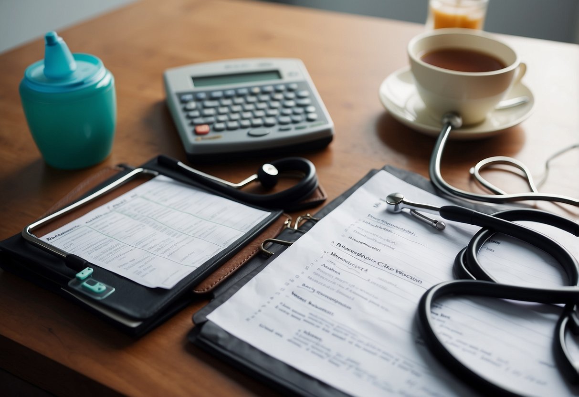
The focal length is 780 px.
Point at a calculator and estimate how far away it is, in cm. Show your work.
Position in the image: (247, 108)
Endpoints: (166, 102), (329, 114)
Size in pixels = sqrt((329 - 166)^2 + (114 - 102)^2) = 163 px
True size: about 15.9 cm
Distance = focal length * true size / size in pixels = 780 * 15.9 / 163 = 76.1 cm
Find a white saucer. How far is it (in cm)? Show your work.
Position in the image: (428, 124)
Endpoints: (380, 99), (525, 119)
Size in pixels = sqrt((525 - 380)^2 + (119 - 99)^2) = 146 px
True size: about 14.6 cm
Distance = focal length * true size / size in pixels = 780 * 14.6 / 146 = 78.0 cm
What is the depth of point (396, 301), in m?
0.560
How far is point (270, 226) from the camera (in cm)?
63.9
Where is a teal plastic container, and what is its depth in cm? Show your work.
Position in the image: (69, 106)
Endpoints: (53, 32), (83, 167)
Size in pixels = sqrt((83 - 53)^2 + (167 - 32)^2) = 138 px
True size: about 12.2 cm
Distance = focal length * true size / size in pixels = 780 * 12.2 / 138 = 69.0 cm
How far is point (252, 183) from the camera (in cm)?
70.0
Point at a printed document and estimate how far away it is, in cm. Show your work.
Position in the image: (158, 231)
Endpoints: (45, 240), (269, 212)
Size in pixels = sqrt((269 - 45)^2 + (240 - 212)^2) = 226 px
True size: about 18.1 cm
Distance = focal length * true size / size in pixels = 780 * 18.1 / 226 = 62.5 cm
